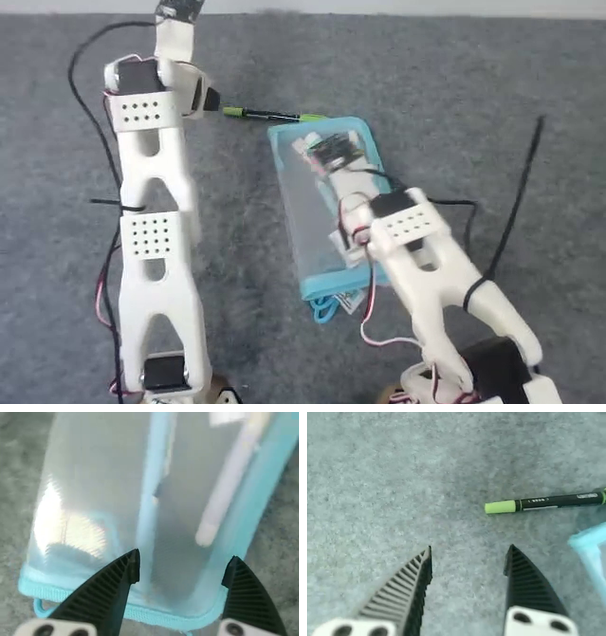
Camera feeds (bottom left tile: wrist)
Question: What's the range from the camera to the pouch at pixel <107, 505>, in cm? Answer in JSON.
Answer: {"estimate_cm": 13.7}

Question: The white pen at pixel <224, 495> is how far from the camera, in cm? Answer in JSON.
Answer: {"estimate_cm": 13.7}

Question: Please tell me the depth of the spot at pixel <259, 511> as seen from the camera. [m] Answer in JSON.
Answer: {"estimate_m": 0.141}

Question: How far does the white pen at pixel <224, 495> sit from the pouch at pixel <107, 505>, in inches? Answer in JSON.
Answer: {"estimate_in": 3.0}

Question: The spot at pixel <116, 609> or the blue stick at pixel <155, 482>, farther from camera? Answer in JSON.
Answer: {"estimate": "blue stick at pixel <155, 482>"}

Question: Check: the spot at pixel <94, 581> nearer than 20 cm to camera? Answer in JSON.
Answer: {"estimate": true}

